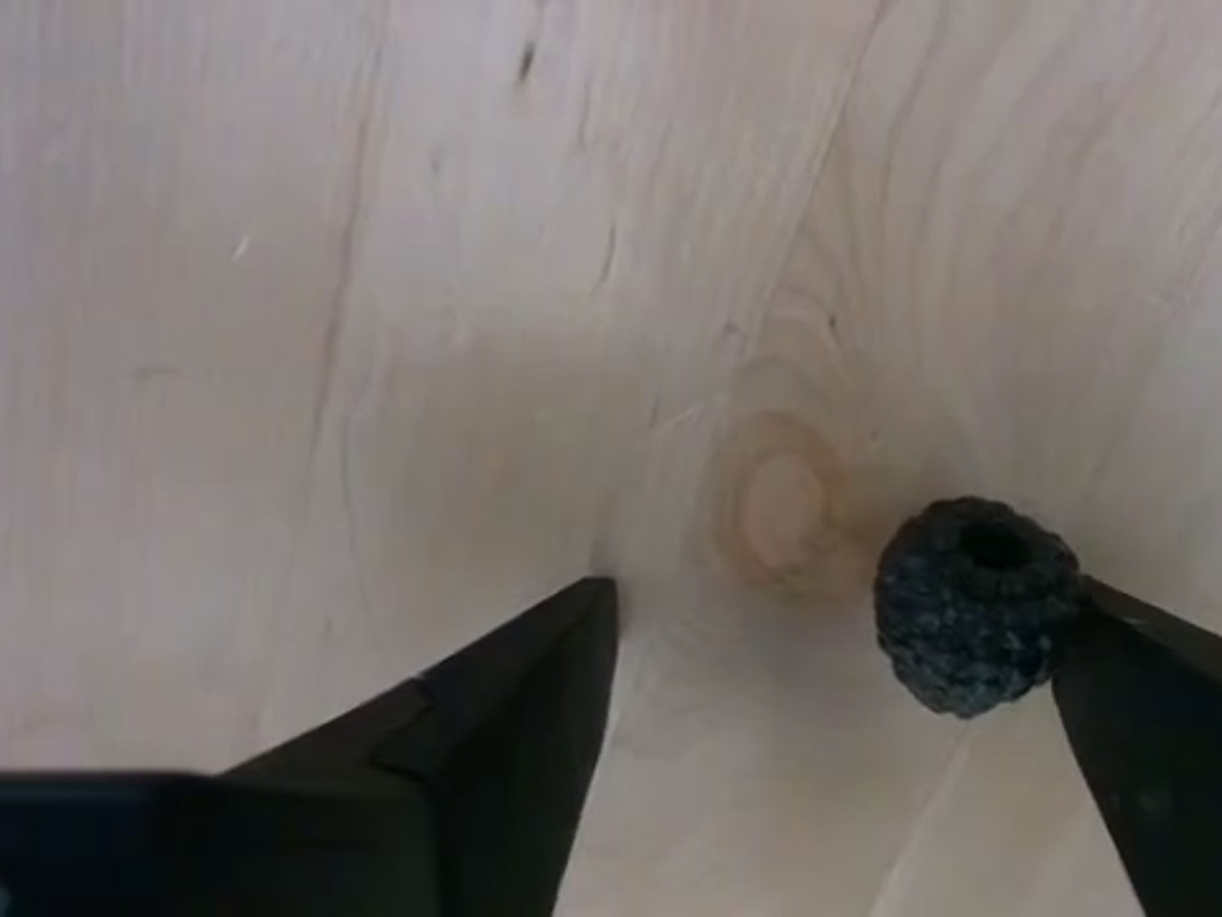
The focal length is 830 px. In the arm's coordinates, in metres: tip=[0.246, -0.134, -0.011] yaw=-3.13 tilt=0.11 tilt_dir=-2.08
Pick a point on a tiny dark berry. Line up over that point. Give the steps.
Tiny dark berry: pixel (981, 604)
Going straight down, the gripper lands at: (809, 609)
Gap right in the image ≈ 0.016 m
Gap up in the image ≈ 0.009 m
Image right, in the arm's axes = (cos(yaw), sin(yaw)) = (cos(-3.13), sin(-3.13)) = (-1.000, -0.012)
Image up, in the arm's axes = (-sin(yaw), cos(yaw)) = (0.012, -1.000)
Move = gap right × image right + gap up × image up = 0.016 × (-1.000, -0.012) + 0.009 × (0.012, -1.000) = (-0.016, -0.009) m
New position = tip + move = (0.246, -0.134) + (-0.016, -0.009) = (0.230, -0.143) m
Distance to move = √((-0.016)² + (-0.009)²) = 0.018 m
Already lined up (within 0.02 m)? 0.018 < 0.02, so yes
